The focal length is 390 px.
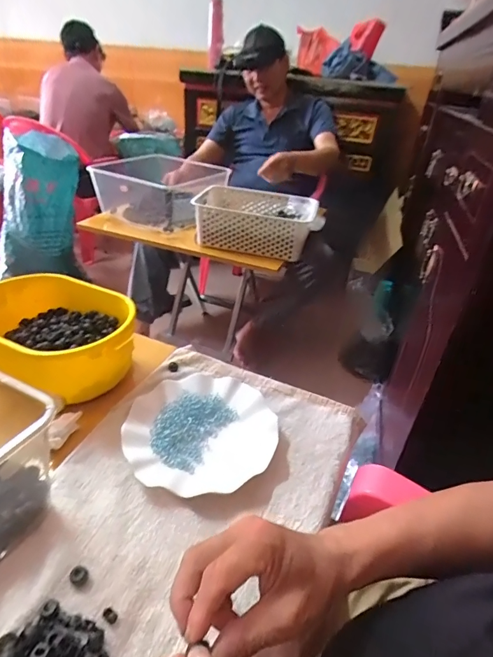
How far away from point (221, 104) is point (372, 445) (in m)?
1.561

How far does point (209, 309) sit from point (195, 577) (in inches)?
56.64

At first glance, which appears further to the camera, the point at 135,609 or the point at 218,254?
the point at 218,254

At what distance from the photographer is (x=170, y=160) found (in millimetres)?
1272

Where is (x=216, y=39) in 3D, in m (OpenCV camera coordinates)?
(-0.136, -1.327, 1.798)

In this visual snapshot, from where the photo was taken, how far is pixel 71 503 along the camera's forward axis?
1.345 ft

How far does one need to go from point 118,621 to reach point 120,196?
1.011m

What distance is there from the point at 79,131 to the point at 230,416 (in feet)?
6.152

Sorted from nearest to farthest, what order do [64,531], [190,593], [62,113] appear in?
[190,593] < [64,531] < [62,113]

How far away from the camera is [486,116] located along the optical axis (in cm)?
71.5

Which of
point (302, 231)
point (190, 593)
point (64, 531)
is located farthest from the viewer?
point (302, 231)

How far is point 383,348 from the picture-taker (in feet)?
5.015

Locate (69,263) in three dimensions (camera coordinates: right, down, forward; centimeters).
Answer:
(-77.9, -28.8, 172.8)

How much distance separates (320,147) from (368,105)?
1.174 ft

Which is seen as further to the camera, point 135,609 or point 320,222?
point 320,222

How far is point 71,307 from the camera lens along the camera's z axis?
24.47 inches

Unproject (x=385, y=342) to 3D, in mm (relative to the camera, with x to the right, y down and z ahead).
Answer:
(532, 53, 1507)

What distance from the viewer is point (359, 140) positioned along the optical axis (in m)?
1.642

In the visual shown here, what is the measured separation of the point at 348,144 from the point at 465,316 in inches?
48.07

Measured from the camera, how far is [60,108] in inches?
70.25

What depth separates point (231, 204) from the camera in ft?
3.745

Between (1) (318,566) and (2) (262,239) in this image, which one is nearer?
(1) (318,566)

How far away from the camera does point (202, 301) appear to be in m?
1.671
